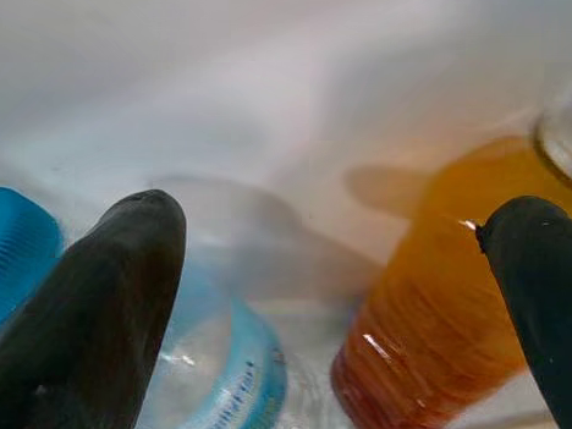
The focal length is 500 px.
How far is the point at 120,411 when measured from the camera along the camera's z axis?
0.072 meters

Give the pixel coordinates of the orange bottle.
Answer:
(456, 286)

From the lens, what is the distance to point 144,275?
3.10 inches

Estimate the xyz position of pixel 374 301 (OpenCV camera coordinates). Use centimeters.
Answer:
(3.0, 2.9, 17.0)

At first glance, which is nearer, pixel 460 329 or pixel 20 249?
pixel 20 249

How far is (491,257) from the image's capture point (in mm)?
98

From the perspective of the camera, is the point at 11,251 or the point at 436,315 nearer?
the point at 11,251

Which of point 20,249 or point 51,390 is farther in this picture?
point 20,249

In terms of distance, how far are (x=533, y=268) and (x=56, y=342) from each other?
0.240 feet

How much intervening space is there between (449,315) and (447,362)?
0.016 metres

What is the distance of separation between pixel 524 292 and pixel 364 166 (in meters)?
0.085

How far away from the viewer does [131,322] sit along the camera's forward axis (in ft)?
0.242

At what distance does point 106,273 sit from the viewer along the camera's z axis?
7.1 centimetres

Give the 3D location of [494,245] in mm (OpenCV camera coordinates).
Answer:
(41, 6, 96)

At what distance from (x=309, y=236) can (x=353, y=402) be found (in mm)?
63

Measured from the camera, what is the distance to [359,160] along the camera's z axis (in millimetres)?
161

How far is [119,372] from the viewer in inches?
2.78

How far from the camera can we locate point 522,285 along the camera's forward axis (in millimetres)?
87
